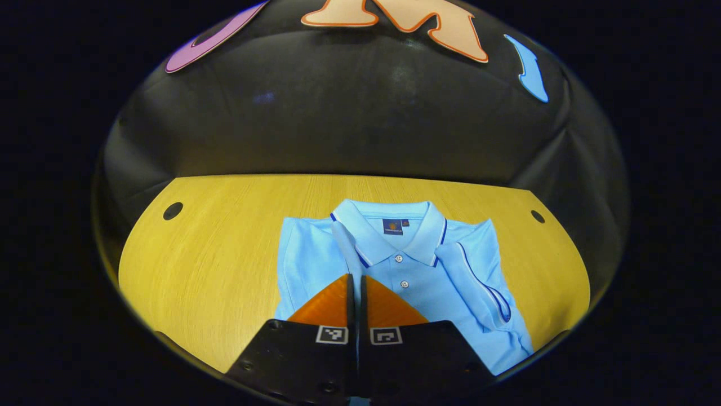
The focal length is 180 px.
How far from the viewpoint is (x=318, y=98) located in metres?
0.213

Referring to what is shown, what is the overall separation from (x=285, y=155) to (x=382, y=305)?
11.20 inches

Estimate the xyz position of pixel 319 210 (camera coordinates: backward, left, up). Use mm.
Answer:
(-247, 57, -6)

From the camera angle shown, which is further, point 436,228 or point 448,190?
point 448,190

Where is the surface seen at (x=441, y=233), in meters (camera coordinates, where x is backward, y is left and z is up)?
(-0.212, -0.105, -0.040)

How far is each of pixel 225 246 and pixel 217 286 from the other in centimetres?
6.1

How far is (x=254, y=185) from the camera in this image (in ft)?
0.905

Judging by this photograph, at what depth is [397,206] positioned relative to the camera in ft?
0.832

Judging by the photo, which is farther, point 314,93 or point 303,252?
point 314,93

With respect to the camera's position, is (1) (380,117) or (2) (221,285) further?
(1) (380,117)

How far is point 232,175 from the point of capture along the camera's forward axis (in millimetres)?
291

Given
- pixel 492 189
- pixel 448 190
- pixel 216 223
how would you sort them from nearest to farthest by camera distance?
pixel 216 223, pixel 448 190, pixel 492 189

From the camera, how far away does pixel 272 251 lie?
0.181 meters

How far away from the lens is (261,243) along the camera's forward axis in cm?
18.7

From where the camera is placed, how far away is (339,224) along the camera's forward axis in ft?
0.647

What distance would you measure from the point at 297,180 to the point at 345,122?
13.8 cm

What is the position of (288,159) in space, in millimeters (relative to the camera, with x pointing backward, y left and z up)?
(-284, 124, 90)

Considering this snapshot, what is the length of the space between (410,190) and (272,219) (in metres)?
0.229

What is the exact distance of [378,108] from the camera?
0.234m

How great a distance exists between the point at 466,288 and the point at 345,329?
0.142 metres

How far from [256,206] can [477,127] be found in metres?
0.416

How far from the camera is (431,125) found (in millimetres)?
260

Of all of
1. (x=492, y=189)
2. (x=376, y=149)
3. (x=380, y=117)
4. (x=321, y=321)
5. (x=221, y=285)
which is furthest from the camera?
(x=492, y=189)
